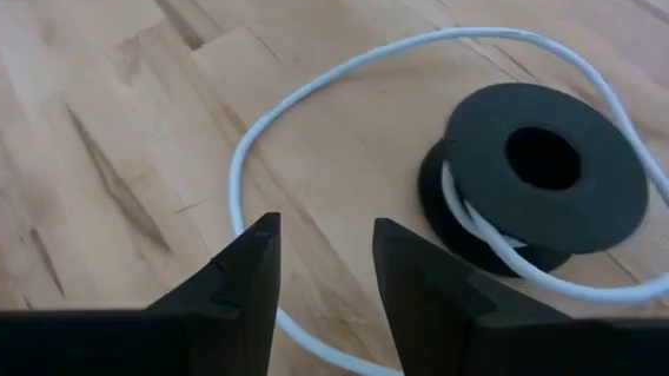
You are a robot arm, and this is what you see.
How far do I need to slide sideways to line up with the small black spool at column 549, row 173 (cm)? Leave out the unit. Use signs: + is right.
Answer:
+8.3
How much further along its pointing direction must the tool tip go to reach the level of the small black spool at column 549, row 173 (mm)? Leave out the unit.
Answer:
34
